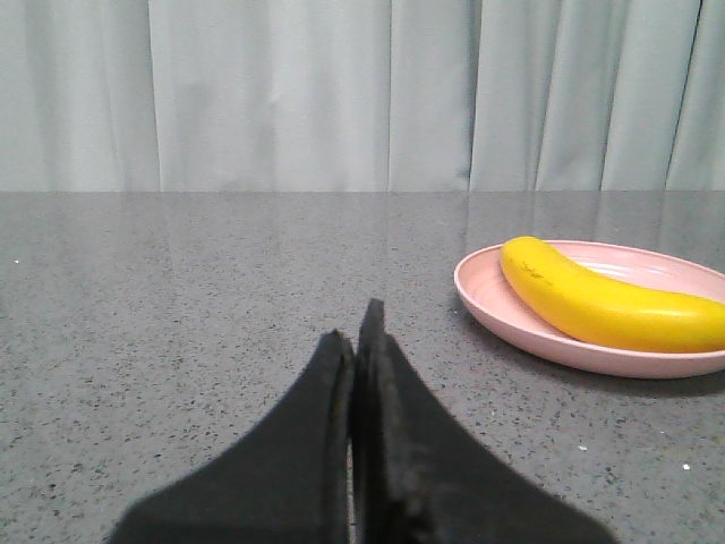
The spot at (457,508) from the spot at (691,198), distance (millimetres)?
They're about 814 mm apart.
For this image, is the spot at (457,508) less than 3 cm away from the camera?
no
